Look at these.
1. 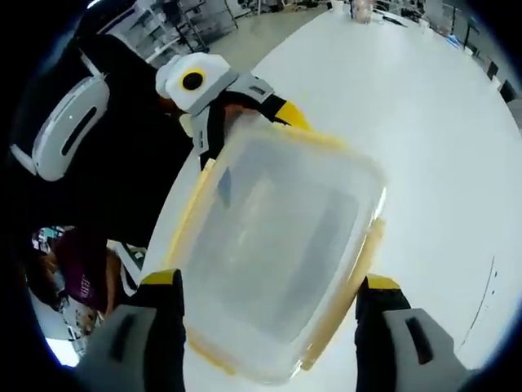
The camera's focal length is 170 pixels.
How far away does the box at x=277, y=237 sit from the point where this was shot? Around 18.5 cm.
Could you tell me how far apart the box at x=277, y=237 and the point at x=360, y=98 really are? Around 24.4 cm.
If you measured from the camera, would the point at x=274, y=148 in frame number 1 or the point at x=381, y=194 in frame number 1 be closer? The point at x=381, y=194 in frame number 1.
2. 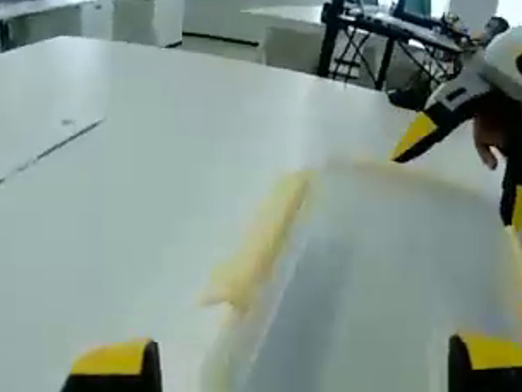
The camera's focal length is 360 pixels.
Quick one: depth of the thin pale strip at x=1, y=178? Around 30.6 cm.
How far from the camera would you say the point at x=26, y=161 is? Around 34.2 cm.
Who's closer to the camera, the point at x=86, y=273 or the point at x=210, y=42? The point at x=86, y=273.
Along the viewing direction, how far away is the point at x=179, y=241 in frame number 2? Around 27.6 cm.
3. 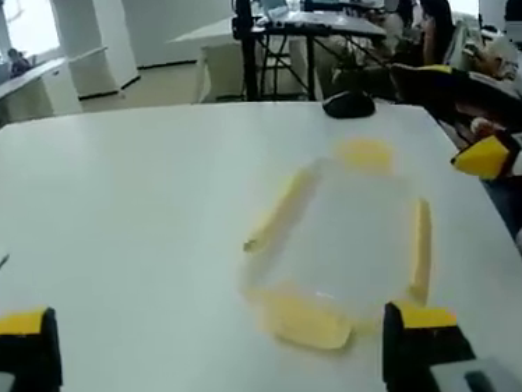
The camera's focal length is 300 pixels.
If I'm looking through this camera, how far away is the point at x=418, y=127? Around 44.1 cm.
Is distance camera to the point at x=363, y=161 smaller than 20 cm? No.
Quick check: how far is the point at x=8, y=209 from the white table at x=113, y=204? Around 20.2 cm.
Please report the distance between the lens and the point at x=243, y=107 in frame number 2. Around 54.2 cm.
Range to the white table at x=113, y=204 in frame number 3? Around 33.2 cm.
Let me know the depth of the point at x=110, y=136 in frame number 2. Around 41.2 cm.
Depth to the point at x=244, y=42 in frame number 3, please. Around 70.0 cm.
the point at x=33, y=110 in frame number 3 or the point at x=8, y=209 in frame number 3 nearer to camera The point at x=8, y=209 in frame number 3.
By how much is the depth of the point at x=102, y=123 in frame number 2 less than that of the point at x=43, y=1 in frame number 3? 258.2 cm.
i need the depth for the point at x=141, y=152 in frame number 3 Around 43.5 cm.
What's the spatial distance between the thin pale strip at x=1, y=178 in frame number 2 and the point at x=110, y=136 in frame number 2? Around 14.9 cm.
